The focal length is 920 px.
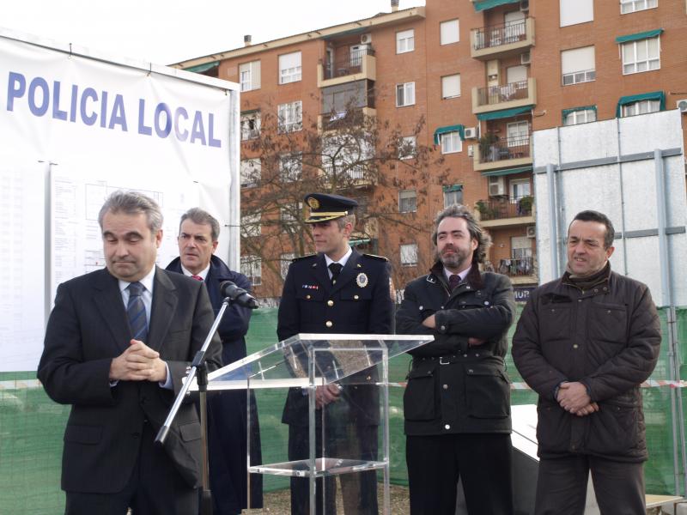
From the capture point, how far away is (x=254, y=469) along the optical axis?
4086 mm

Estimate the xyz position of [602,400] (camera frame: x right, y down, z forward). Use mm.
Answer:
(1420, 784, 5047)

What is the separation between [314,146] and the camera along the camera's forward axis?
24.2m

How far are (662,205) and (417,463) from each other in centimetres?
721

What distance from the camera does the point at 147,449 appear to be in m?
3.80

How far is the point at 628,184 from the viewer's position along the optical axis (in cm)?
1204

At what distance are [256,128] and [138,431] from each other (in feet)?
85.1

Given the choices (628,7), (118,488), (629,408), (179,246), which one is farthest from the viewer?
(628,7)

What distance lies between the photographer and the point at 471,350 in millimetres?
5469

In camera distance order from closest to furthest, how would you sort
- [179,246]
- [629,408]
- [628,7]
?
[629,408] < [179,246] < [628,7]

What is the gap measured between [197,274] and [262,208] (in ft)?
55.8

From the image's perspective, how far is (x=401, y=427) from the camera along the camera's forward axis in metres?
9.08

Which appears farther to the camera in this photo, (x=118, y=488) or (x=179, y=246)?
(x=179, y=246)

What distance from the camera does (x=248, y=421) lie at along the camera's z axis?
13.4 feet

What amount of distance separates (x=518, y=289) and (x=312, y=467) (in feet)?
128

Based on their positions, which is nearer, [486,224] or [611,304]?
[611,304]

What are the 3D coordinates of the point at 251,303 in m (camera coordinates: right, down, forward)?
(-0.41, 0.20, 4.09)

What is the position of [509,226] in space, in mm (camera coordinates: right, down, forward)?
(7937, -1497, 43969)

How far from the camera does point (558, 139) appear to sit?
12.7 m

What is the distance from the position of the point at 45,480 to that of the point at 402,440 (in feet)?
11.7

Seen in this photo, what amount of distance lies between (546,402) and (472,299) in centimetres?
78

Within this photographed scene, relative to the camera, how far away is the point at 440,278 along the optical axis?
5.75 metres

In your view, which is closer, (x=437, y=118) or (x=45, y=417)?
(x=45, y=417)
